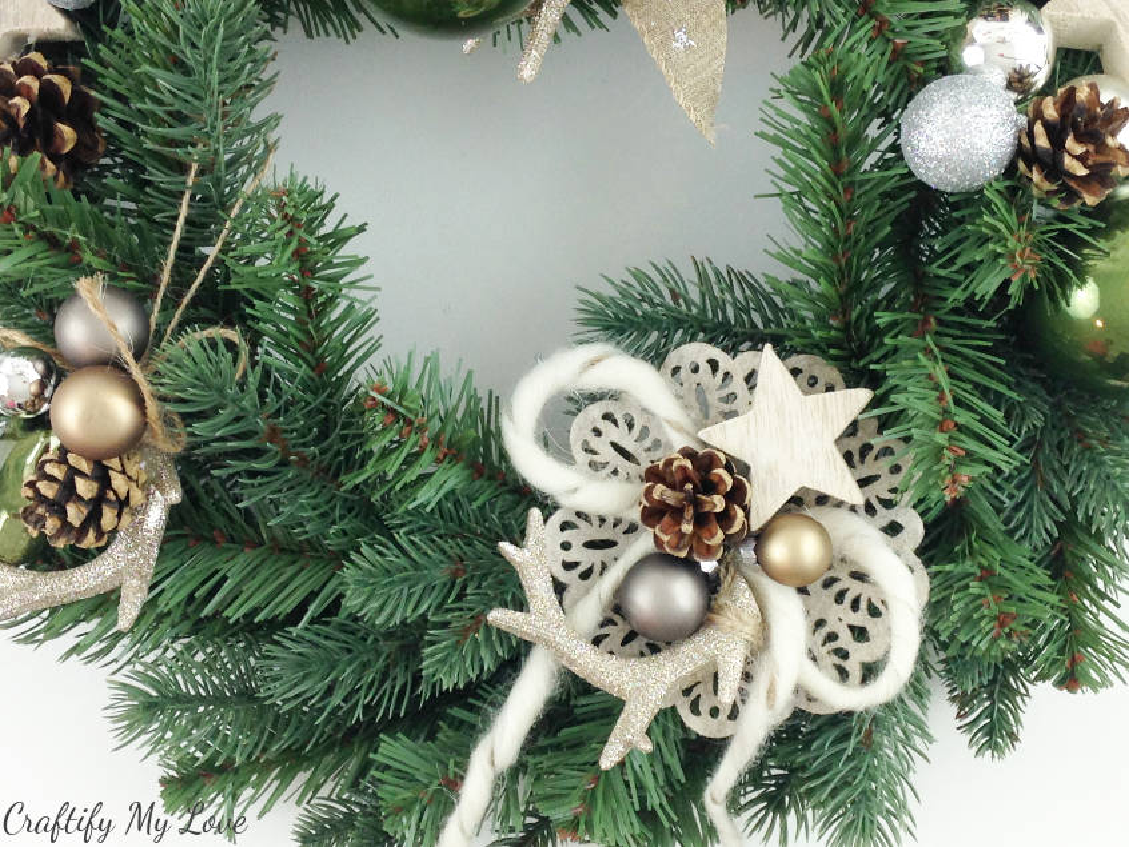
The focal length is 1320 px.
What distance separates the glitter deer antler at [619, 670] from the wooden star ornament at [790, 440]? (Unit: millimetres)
88 mm
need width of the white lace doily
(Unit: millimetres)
128 mm
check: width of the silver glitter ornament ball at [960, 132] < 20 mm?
no
